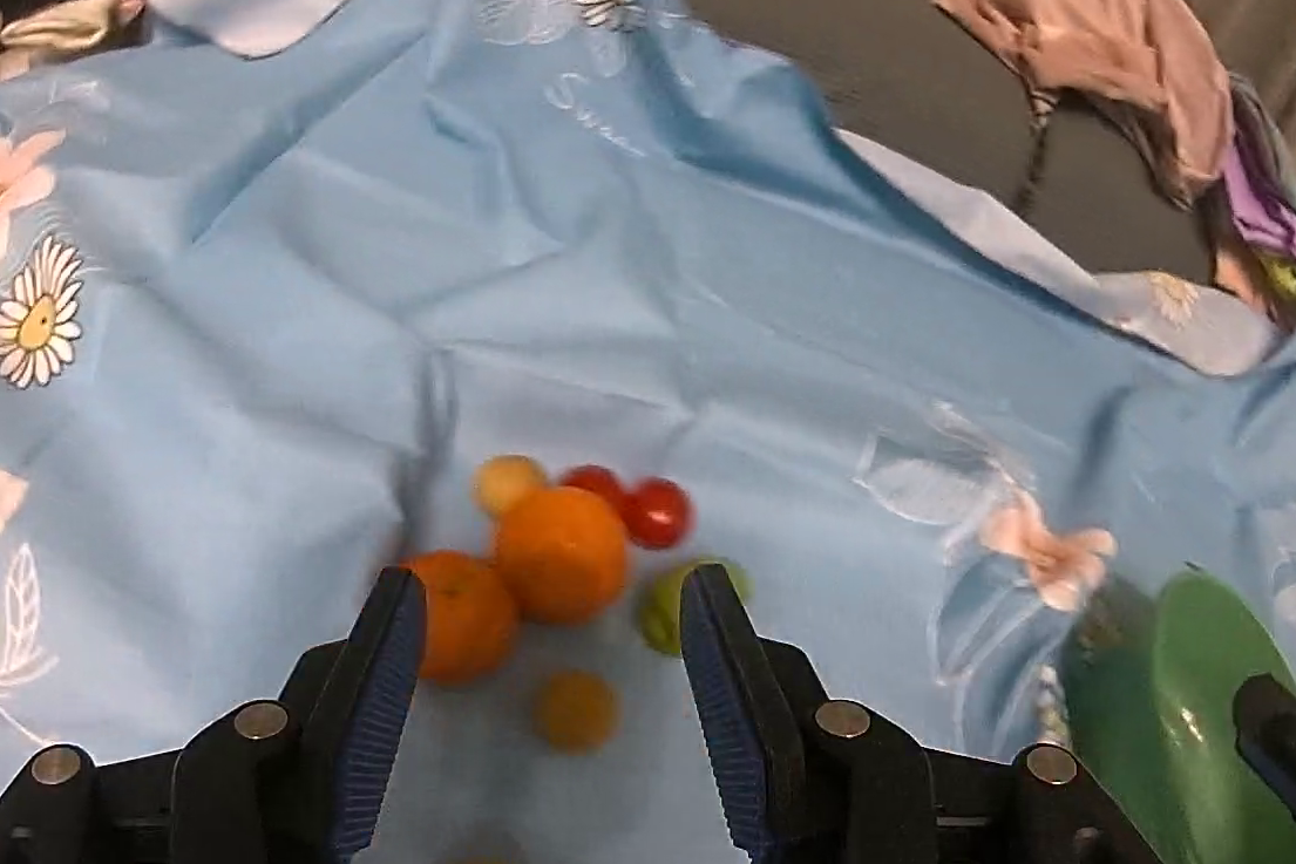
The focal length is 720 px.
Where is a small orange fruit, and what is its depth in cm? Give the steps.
Pixel: (466, 600)
Edge pixels: (458, 551), (472, 678)
Span in pixels = √((472 - 458)² + (678 - 551)²) = 128 px
Physical span ≈ 3.9 cm
Depth = focal length · physical span / span in pixels = 720 · 3.9 / 128 = 21.9 cm
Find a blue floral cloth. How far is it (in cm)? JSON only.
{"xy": [187, 337], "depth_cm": 24.4}
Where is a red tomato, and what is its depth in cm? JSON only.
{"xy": [656, 511], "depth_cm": 26.6}
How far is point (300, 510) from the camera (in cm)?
21.6
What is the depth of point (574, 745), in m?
0.203
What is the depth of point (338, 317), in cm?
26.4
